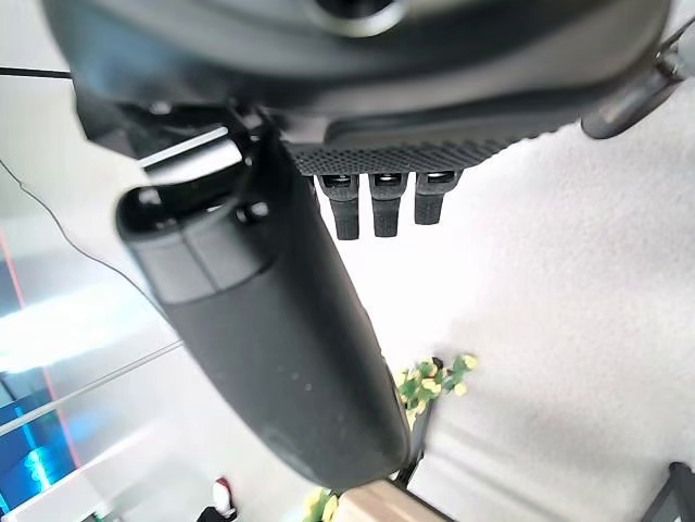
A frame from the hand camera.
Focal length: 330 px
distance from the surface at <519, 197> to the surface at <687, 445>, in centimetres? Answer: 51.7
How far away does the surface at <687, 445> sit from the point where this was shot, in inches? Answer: 21.6
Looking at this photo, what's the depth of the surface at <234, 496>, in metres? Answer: 1.455
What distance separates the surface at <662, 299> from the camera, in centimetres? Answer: 53.3
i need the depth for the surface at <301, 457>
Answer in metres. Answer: 0.072
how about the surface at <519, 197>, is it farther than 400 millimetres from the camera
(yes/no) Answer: yes
